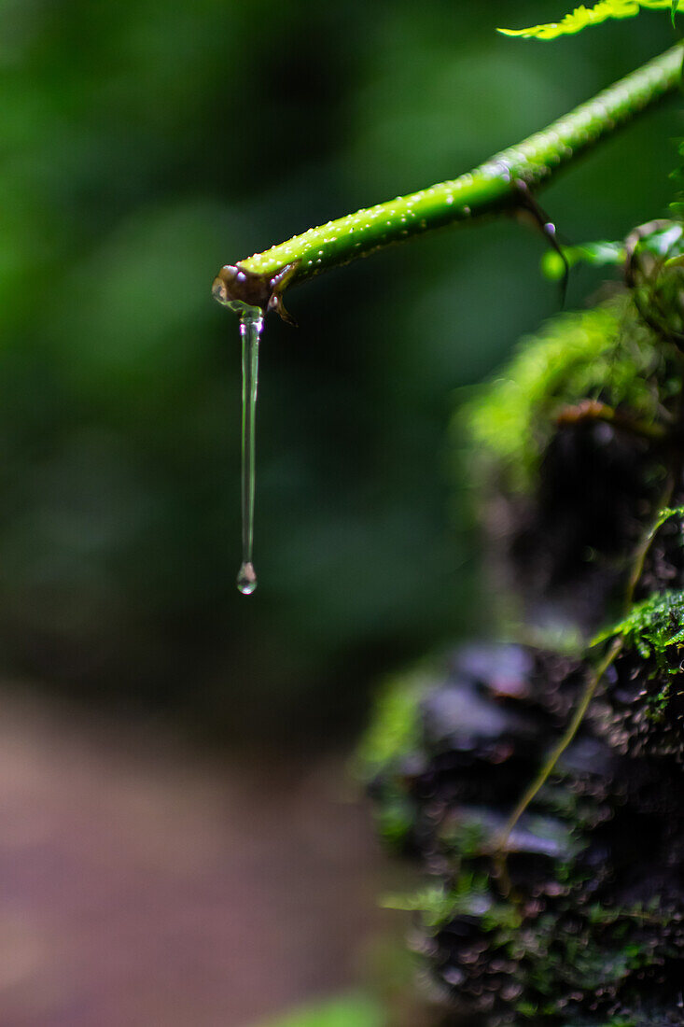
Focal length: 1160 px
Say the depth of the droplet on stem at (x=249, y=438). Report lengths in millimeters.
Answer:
Roughly 240 mm
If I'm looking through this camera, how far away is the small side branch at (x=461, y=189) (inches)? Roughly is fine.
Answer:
Roughly 9 in
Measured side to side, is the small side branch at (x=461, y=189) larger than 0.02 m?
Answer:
No
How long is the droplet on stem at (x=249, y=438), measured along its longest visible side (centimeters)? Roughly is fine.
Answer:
Roughly 6 cm
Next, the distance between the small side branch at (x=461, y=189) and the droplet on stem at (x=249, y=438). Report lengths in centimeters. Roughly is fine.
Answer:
Roughly 6 cm
